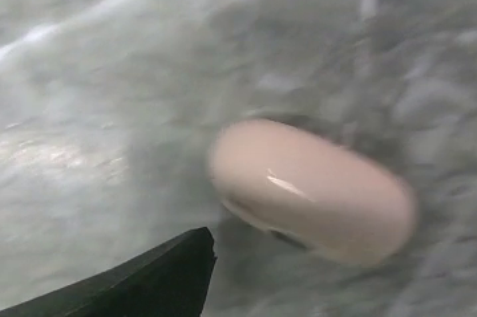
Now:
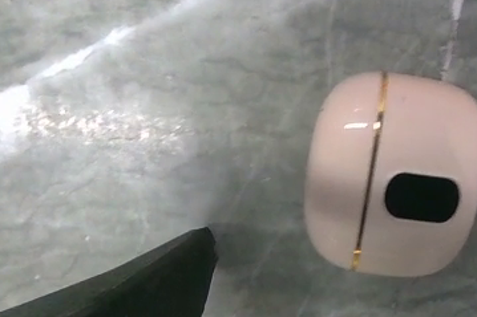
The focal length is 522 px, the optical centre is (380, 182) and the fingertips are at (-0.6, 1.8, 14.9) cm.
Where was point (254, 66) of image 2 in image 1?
[179, 63]
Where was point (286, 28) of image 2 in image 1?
[209, 26]
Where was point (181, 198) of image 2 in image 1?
[108, 193]
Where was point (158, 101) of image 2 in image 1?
[83, 97]
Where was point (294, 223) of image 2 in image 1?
[224, 213]
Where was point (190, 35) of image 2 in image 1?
[114, 32]
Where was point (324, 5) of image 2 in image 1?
[246, 5]
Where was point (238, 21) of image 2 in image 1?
[162, 20]
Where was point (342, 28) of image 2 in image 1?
[263, 26]
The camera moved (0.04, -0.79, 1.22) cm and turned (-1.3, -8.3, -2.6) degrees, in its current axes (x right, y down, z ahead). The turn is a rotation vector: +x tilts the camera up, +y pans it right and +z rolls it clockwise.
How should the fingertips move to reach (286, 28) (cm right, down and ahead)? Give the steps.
Match in image 1: (209, 26)
Lens distortion: small
Corrected for the turn = (209, 26) rotated by (1.3, 8.3, 2.6) degrees = (296, 13)
Disparity in y = 13 - 28 = -15 px
Pixels from centre = 13 - 182 = -169 px
Depth = (focal length * move down - pixels from centre * move ahead) / disparity = (522 * (-0.79) - (-169) * 1.22) / (-15) = (-412.38 - (-206.18)) / (-15) = -206.2 / (-15) = 13.7 cm
Right of the camera = (x - centre x) * depth / focal length = (286 - 380) * 13.7 / 522 = -2.5 cm
Down from the camera = (y - centre y) * depth / focal length = (28 - 182) * 13.7 / 522 = -4.0 cm
Offset = (right, down, depth) - fingertips = (-2.5, -4.0, 13.7) - (-0.6, 1.8, 14.9) = (-1.9, -5.8, -1.2) cm
Between the fingers? no
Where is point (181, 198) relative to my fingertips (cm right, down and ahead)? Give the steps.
Match in image 1: (108, 193)
Lens distortion: small
Corrected for the turn = (108, 193) rotated by (1.3, 8.3, 2.6) degrees = (198, 171)
Disparity in y = 171 - 198 = -27 px
Pixels from centre = 171 - 182 = -11 px
Depth = (focal length * move down - pixels from centre * move ahead) / disparity = (522 * (-0.79) - (-11) * 1.22) / (-27) = (-412.38 - (-13.42)) / (-27) = -398.96 / (-27) = 14.8 cm
Right of the camera = (x - centre x) * depth / focal length = (181 - 380) * 14.8 / 522 = -5.6 cm
Down from the camera = (y - centre y) * depth / focal length = (198 - 182) * 14.8 / 522 = 0.5 cm
Offset = (right, down, depth) - fingertips = (-5.6, 0.5, 14.8) - (-0.6, 1.8, 14.9) = (-5.0, -1.3, -0.1) cm
Between the fingers? no
